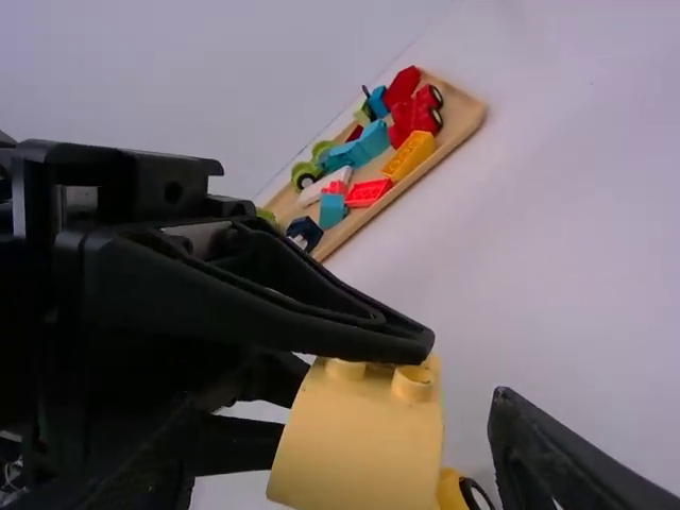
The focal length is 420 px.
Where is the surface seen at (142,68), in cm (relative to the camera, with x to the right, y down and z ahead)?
(-34.2, -33.0, 71.2)

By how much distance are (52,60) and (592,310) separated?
0.856 m

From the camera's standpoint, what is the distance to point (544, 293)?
0.268m

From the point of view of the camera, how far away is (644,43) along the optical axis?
1.114ft

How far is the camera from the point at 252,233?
0.138 m

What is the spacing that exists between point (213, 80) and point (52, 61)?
0.261 metres

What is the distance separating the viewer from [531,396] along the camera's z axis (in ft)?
0.770

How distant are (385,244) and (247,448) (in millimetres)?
339

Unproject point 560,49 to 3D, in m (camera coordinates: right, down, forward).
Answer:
(0.220, -0.212, 0.414)

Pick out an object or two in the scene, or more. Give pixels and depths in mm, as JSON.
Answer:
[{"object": "yellow block", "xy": [361, 440], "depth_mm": 83}]

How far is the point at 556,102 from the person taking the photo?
0.372 m

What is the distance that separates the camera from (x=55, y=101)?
724 millimetres

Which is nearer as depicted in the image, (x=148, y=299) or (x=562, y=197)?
(x=148, y=299)

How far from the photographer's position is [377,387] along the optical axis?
9.2 cm

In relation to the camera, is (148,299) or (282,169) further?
(282,169)

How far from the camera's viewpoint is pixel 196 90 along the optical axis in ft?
2.433

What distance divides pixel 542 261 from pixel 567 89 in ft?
0.623

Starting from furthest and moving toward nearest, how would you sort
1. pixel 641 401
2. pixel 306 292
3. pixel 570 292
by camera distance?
1. pixel 570 292
2. pixel 641 401
3. pixel 306 292
